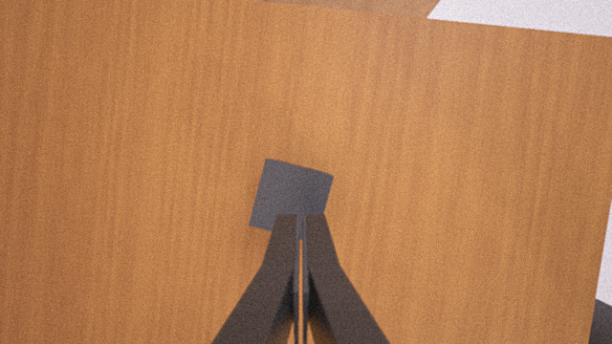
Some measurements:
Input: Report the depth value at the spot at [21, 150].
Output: about 0.249 m
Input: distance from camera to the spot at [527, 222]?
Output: about 0.238 m
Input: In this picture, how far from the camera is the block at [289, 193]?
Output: about 0.190 m
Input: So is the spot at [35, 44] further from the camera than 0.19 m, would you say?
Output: yes
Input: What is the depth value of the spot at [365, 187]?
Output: about 0.241 m
